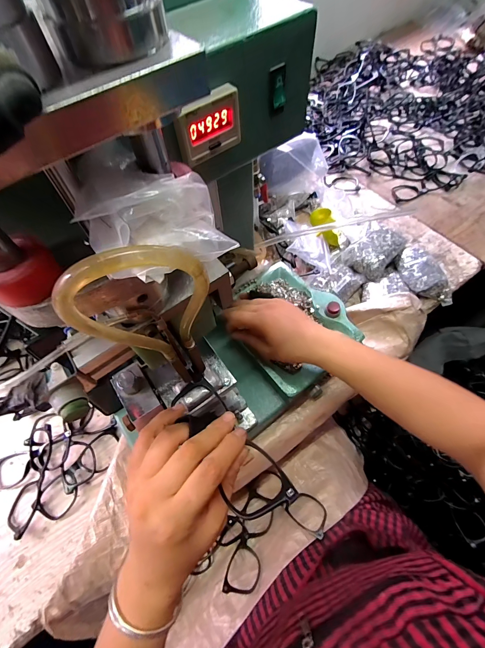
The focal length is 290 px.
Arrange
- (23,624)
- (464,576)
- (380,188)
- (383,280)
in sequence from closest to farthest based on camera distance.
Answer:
1. (464,576)
2. (23,624)
3. (383,280)
4. (380,188)

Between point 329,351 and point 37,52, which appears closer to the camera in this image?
point 37,52

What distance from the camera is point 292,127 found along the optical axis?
0.826ft

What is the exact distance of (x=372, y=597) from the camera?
0.816 ft

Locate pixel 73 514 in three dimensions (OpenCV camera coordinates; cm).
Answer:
(-23.8, 26.8, 40.8)

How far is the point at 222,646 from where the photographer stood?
38.8 cm

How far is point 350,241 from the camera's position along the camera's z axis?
1.885 ft

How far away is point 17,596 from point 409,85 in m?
1.456

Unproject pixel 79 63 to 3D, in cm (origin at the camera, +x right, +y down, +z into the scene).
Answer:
(-5.8, -9.2, 10.4)

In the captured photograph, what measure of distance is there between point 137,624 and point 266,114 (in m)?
0.404

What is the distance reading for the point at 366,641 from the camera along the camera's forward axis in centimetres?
21.7

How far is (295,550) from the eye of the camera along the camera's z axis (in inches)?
16.69

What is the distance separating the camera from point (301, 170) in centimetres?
60.2

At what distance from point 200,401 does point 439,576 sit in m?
0.257

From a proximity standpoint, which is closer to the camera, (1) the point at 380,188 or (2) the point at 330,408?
(2) the point at 330,408

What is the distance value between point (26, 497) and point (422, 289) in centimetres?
70.5

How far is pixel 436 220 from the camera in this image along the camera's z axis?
25.08 inches

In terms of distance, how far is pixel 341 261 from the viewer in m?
0.559

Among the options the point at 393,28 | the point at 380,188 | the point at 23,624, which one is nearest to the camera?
the point at 23,624

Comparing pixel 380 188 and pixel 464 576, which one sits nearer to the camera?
pixel 464 576

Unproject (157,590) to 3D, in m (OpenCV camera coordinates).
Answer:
(-0.065, 0.202, 0.221)

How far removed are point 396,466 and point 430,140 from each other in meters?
0.805

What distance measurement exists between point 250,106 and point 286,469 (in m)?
0.521
